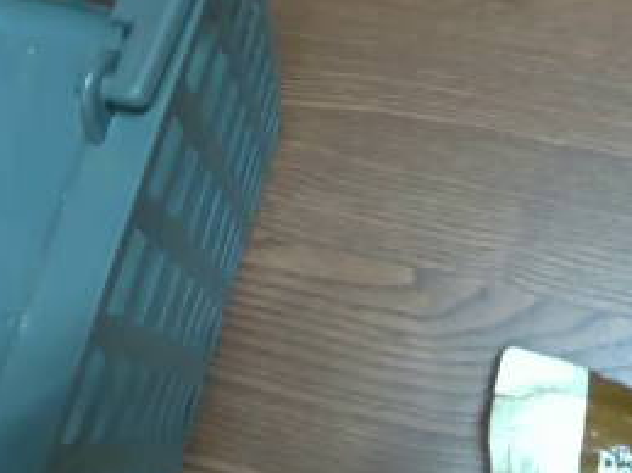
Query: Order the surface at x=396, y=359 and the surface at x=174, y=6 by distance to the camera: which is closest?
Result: The surface at x=174, y=6.
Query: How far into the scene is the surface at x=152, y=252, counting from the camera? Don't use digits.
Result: Two hundred forty-five millimetres.
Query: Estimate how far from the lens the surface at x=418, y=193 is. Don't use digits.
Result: Four hundred forty-seven millimetres.
